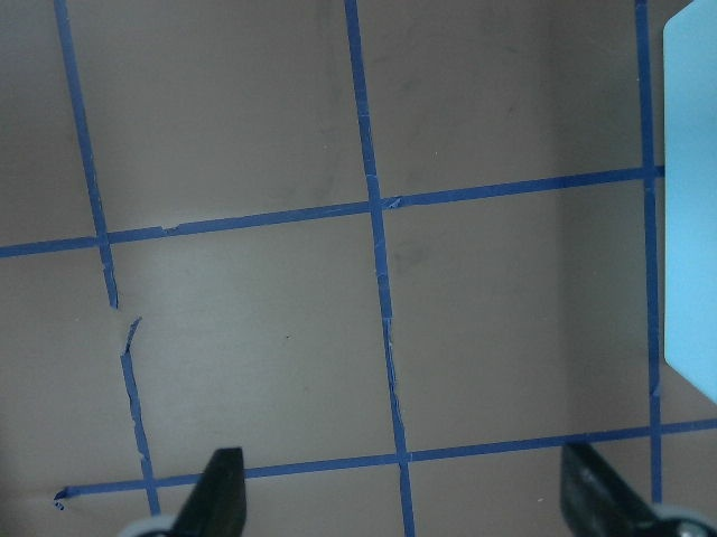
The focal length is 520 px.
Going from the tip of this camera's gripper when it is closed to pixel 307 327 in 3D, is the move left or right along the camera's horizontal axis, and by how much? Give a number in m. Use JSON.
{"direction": "left", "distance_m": 0.061}

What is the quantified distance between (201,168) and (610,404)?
0.431 metres

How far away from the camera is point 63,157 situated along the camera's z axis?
0.458 meters

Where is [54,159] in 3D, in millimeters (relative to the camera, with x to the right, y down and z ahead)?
(-270, -97, 458)

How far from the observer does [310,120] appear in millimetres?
449

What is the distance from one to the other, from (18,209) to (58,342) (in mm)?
127

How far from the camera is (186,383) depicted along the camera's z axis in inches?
19.27

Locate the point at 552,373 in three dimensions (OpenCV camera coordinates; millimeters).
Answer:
(177, 97, 482)

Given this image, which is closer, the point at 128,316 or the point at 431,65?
the point at 431,65

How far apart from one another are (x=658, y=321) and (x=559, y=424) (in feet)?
0.427

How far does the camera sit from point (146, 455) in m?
0.502

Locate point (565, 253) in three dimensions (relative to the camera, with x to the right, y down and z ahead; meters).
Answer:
(0.182, -0.014, 0.464)

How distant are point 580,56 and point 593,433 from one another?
1.116ft

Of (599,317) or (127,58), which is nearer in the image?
(127,58)

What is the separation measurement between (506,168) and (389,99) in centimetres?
11.8

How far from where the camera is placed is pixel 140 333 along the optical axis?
1.583 feet

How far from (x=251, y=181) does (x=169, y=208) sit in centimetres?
7.7

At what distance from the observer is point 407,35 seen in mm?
436

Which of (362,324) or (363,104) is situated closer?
(363,104)

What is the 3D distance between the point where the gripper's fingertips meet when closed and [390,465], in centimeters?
36.4

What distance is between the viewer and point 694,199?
1.331 feet

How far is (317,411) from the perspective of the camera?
0.492 metres

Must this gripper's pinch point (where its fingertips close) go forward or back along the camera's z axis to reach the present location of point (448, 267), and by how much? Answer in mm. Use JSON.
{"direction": "forward", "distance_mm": 307}

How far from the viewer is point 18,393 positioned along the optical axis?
495 mm

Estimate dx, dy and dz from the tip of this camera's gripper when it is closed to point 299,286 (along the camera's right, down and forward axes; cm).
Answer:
(-6.7, -4.1, 31.3)
